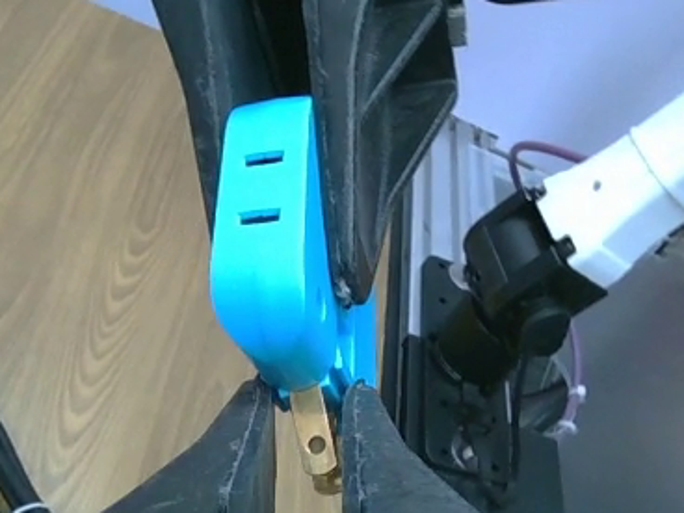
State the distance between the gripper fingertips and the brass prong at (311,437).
15 millimetres

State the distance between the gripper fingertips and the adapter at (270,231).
40 millimetres

